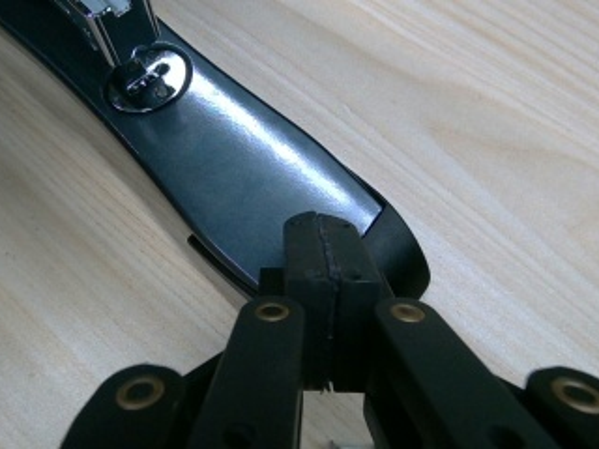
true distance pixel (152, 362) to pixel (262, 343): 68 mm
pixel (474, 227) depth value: 138 mm
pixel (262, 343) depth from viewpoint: 63 mm
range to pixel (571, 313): 131 mm
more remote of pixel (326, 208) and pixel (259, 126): Pixel (259, 126)
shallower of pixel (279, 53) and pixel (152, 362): Pixel (152, 362)
